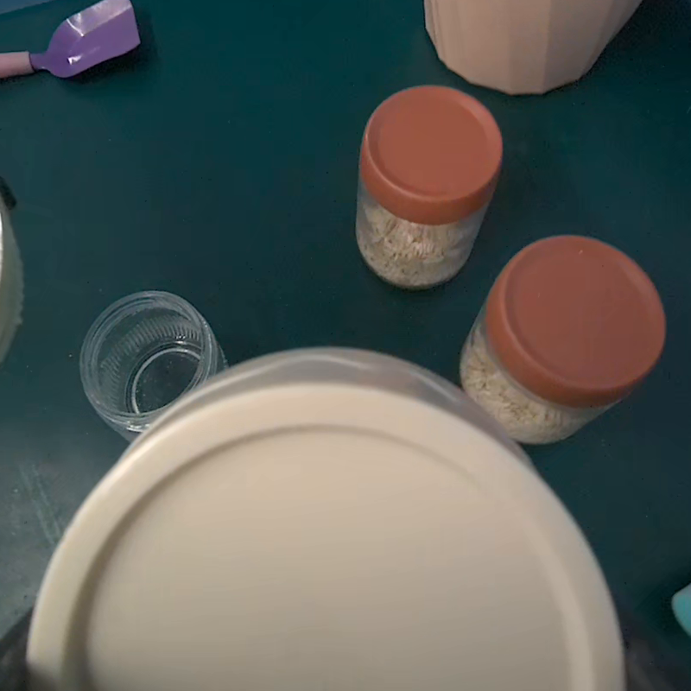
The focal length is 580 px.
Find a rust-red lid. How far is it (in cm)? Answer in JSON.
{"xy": [431, 152], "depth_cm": 33.9}
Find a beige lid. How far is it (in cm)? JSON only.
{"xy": [327, 656], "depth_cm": 8.0}
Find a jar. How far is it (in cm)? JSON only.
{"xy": [563, 346], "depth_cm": 28.4}
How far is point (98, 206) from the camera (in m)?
0.474
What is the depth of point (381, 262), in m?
0.396
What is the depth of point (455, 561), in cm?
7.8
